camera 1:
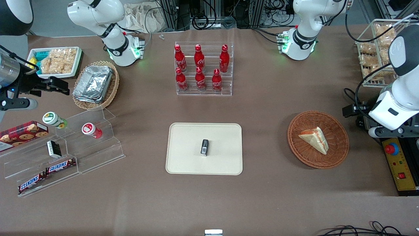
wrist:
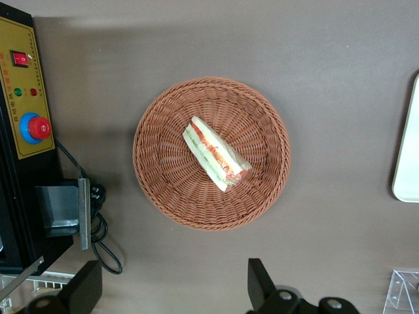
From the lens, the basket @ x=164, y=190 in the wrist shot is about 52.3 centimetres away.
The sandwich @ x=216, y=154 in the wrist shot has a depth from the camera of 41.7 centimetres.
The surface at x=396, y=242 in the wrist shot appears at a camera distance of 54.1 centimetres.
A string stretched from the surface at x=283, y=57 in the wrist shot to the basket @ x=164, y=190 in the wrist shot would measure 34.5 centimetres.
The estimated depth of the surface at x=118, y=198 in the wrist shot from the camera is 56.5 centimetres.
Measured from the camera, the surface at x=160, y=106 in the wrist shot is 45.4 centimetres away.
